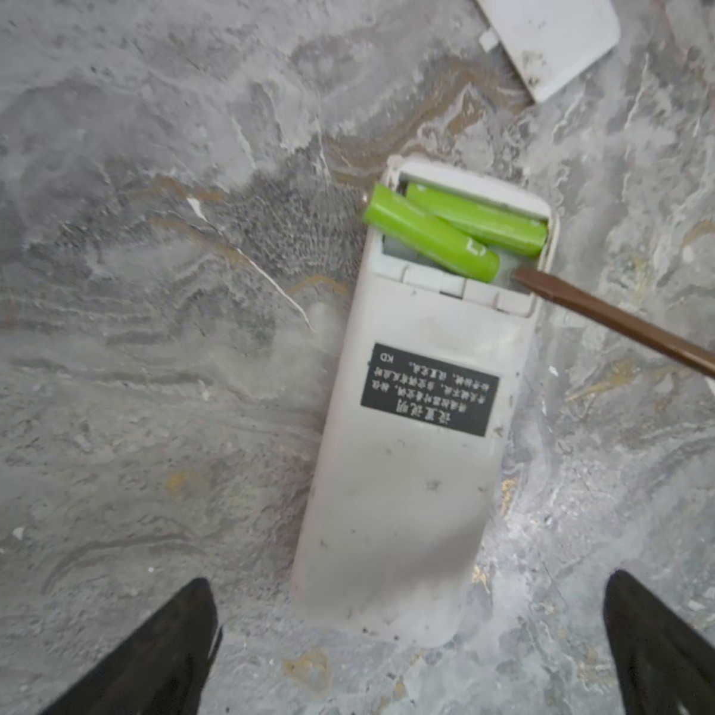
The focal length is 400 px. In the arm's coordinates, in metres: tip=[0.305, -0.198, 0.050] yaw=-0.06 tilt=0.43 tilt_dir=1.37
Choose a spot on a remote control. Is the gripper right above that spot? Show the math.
Remote control: at (404, 470)
Going straight down, the gripper lands at: (398, 549)
Error right in the picture ≈ 0.002 m
Error up in the picture ≈ 0.022 m
Picture right, in the arm's axes = (cos(yaw), sin(yaw)) = (cos(-0.06), sin(-0.06)) = (0.998, -0.060)
Picture up, in the arm's axes = (-sin(yaw), cos(yaw)) = (0.060, 0.998)
Move = error right × picture right + error up × picture up = 0.002 × (0.998, -0.060) + 0.022 × (0.060, 0.998) = (0.003, 0.022) m
Target = tip + move = (0.305, -0.198) + (0.003, 0.022) = (0.308, -0.176) m
Distance to move = √(0.003² + 0.022²) = 0.022 m
Lined up (within 0.02 m)? 0.022 ≥ 0.02, so no
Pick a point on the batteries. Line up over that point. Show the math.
Batteries: at (432, 239)
Going straight down, the gripper lands at: (398, 549)
Error right in the picture ≈ 0.009 m
Error up in the picture ≈ 0.084 m
Picture right, in the arm's axes = (cos(yaw), sin(yaw)) = (cos(-0.06), sin(-0.06)) = (0.998, -0.060)
Picture up, in the arm's axes = (-sin(yaw), cos(yaw)) = (0.060, 0.998)
Move = error right × picture right + error up × picture up = 0.009 × (0.998, -0.060) + 0.084 × (0.060, 0.998) = (0.014, 0.083) m
Target = tip + move = (0.305, -0.198) + (0.014, 0.083) = (0.319, -0.115) m
Distance to move = √(0.014² + 0.083²) = 0.084 m
Lined up before moving (within 0.02 m)? 0.084 ≥ 0.02, so no
